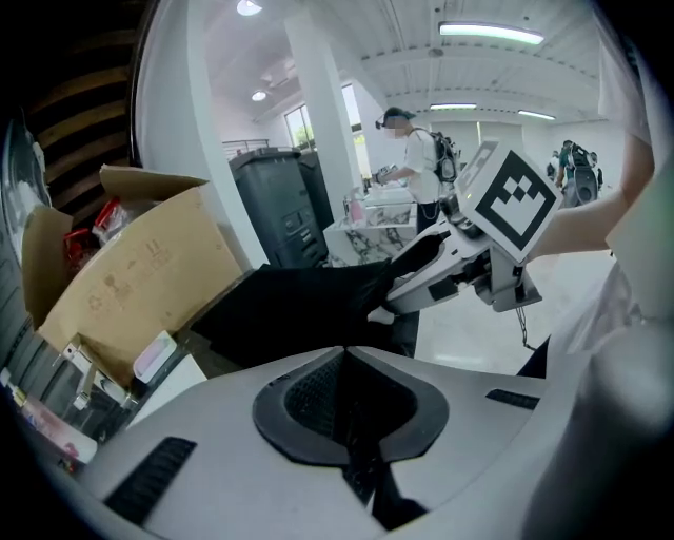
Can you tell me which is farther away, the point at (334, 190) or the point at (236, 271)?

The point at (334, 190), it's more distant.

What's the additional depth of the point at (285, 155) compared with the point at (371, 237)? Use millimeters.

It's 158mm deeper.

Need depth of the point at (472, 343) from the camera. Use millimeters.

Roughly 839mm.

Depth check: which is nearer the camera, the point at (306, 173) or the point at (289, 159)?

The point at (289, 159) is closest.

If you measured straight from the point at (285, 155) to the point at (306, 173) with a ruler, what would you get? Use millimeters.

Roughly 403mm in a straight line.

